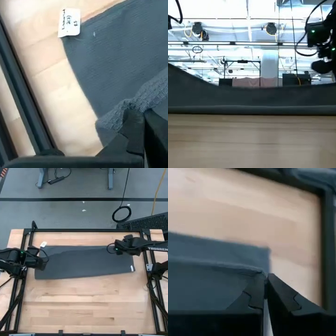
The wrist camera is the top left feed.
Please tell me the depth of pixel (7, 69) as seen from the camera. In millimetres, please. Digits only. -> 288
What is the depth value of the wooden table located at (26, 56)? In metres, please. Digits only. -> 0.306
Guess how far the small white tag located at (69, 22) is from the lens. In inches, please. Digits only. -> 11.6
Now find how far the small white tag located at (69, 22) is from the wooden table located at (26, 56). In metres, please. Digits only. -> 0.085
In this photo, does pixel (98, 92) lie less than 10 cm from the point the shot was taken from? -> No.
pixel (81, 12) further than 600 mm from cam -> No.
